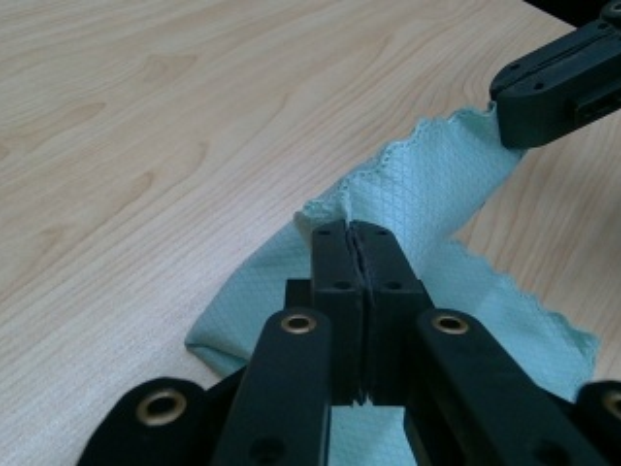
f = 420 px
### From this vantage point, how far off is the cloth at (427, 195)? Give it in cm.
12.3 cm

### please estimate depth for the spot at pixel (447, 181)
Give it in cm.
12.8 cm

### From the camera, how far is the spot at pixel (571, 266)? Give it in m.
0.215 m

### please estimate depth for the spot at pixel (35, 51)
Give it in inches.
9.6 in

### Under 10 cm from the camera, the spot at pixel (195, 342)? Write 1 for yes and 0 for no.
0

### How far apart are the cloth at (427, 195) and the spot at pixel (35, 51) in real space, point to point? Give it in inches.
9.8 in

